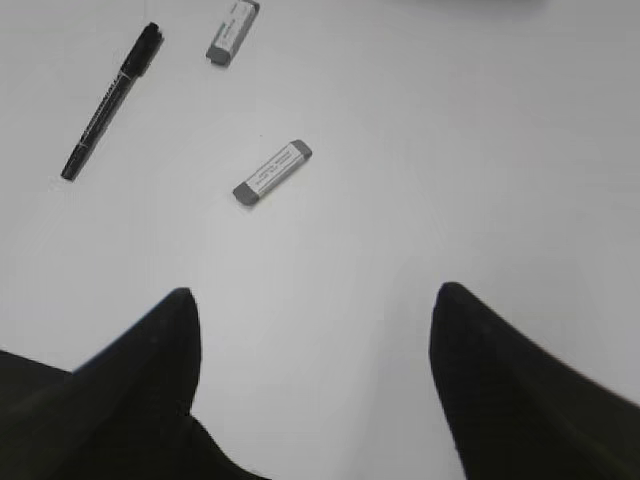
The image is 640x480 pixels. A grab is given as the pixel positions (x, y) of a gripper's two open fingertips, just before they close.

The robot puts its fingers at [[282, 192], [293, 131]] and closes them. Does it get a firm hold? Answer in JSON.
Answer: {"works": false, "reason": "slips"}

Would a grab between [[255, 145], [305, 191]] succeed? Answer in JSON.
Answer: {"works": true}

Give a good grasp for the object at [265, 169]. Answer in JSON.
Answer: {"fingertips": [[255, 157], [289, 192]]}

